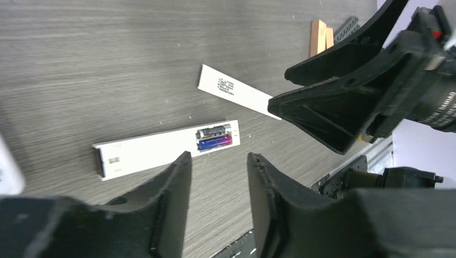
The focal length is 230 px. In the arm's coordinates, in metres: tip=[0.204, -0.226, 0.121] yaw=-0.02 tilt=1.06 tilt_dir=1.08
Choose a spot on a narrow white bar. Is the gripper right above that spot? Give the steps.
Narrow white bar: pixel (135, 154)
Where the gripper would land: (165, 150)
Error right in the image ≈ -0.028 m
Error up in the image ≈ -0.002 m
Image right, in the arm's axes = (cos(yaw), sin(yaw)) = (cos(-0.02), sin(-0.02)) = (1.000, -0.020)
Image up, in the arm's axes = (-sin(yaw), cos(yaw)) = (0.020, 1.000)
Move = error right · image right + error up · image up = -0.028 · (1.000, -0.020) + (-0.002) · (0.020, 1.000) = (-0.028, -0.001) m
Target = tip + move = (0.204, -0.226) + (-0.028, -0.001) = (0.176, -0.227) m
Distance to move = √((-0.028)² + (-0.001)²) = 0.028 m
Lined up (within 0.02 m)? 0.028 ≥ 0.02, so no
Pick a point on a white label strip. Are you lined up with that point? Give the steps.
White label strip: pixel (217, 83)
Where the gripper would land: (165, 150)
Error right in the image ≈ 0.073 m
Error up in the image ≈ 0.076 m
Image right, in the arm's axes = (cos(yaw), sin(yaw)) = (cos(-0.02), sin(-0.02)) = (1.000, -0.020)
Image up, in the arm's axes = (-sin(yaw), cos(yaw)) = (0.020, 1.000)
Move = error right · image right + error up · image up = 0.073 · (1.000, -0.020) + 0.076 · (0.020, 1.000) = (0.075, 0.075) m
Target = tip + move = (0.204, -0.226) + (0.075, 0.075) = (0.279, -0.151) m
Distance to move = √(0.075² + 0.075²) = 0.106 m
Lined up (within 0.02 m)? 0.106 ≥ 0.02, so no
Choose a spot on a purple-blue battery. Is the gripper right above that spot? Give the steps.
Purple-blue battery: pixel (214, 142)
Where the gripper would land: (165, 150)
Error right in the image ≈ 0.057 m
Error up in the image ≈ 0.007 m
Image right, in the arm's axes = (cos(yaw), sin(yaw)) = (cos(-0.02), sin(-0.02)) = (1.000, -0.020)
Image up, in the arm's axes = (-sin(yaw), cos(yaw)) = (0.020, 1.000)
Move = error right · image right + error up · image up = 0.057 · (1.000, -0.020) + 0.007 · (0.020, 1.000) = (0.057, 0.006) m
Target = tip + move = (0.204, -0.226) + (0.057, 0.006) = (0.261, -0.220) m
Distance to move = √(0.057² + 0.006²) = 0.057 m
Lined up (within 0.02 m)? 0.057 ≥ 0.02, so no
